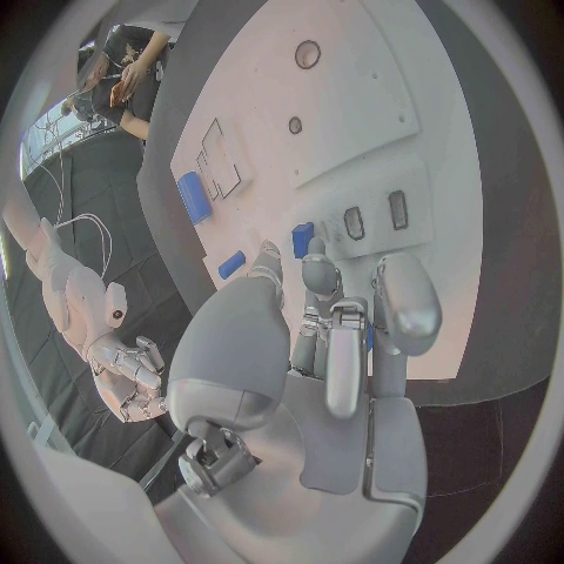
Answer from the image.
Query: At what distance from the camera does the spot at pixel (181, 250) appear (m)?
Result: around 0.363 meters
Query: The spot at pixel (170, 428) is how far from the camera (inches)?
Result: around 29.0 inches
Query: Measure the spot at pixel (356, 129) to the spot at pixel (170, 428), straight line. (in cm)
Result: around 134.8 centimeters
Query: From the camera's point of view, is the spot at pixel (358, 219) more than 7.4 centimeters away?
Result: yes
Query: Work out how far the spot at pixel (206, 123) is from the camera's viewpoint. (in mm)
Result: around 156 millimeters
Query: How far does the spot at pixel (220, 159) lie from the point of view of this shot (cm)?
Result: around 15.4 centimeters
